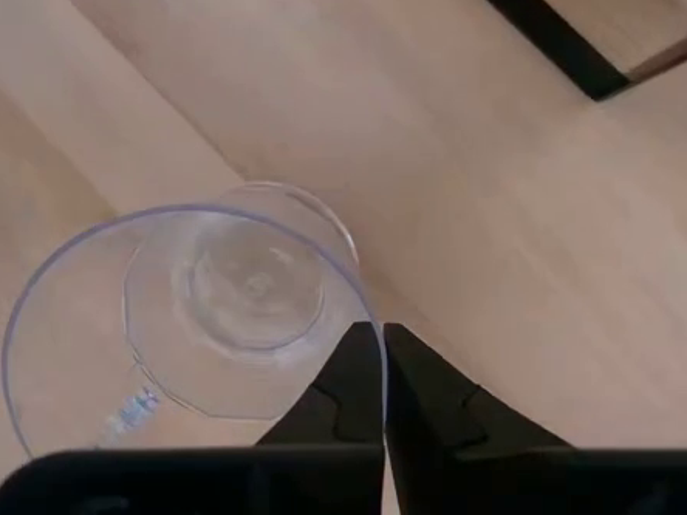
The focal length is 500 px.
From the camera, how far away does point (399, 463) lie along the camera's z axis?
8.7 cm

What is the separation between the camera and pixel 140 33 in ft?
0.619

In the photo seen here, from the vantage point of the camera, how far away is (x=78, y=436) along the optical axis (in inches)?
8.56

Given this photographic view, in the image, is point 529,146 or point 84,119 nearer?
point 529,146

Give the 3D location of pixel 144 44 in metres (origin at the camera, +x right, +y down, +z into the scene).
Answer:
(-0.076, -0.081, 0.189)

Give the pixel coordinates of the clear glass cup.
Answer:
(191, 324)

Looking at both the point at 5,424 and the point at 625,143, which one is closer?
the point at 625,143

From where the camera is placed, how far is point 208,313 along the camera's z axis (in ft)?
0.570

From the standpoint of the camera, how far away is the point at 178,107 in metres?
0.190

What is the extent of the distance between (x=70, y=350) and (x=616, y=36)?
0.238 m

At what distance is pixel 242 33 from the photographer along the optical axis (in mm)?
182

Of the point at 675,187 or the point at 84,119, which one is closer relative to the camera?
the point at 675,187

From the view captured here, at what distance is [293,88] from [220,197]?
0.049 m

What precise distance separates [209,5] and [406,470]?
0.173 metres

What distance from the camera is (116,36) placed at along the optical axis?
0.625ft

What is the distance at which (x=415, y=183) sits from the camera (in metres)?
0.178

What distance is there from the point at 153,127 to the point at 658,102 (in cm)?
17.8

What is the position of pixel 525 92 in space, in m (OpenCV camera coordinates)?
(0.061, -0.055, 0.167)
